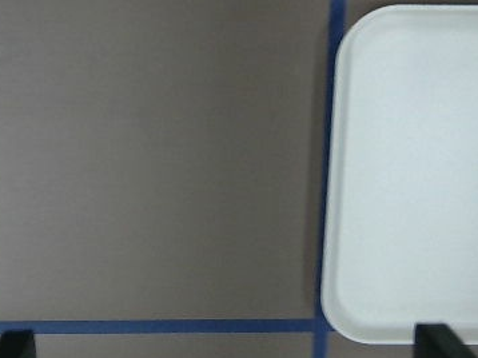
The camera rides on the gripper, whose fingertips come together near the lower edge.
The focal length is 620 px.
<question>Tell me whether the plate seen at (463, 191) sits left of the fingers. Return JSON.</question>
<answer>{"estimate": false}</answer>
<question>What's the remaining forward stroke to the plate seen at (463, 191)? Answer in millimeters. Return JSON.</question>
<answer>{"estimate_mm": 243}</answer>
